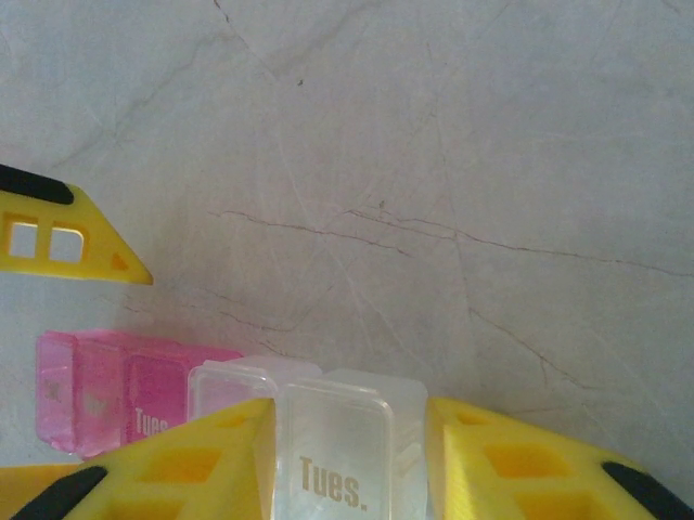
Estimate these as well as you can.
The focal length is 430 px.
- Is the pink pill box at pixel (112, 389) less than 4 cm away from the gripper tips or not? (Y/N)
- N
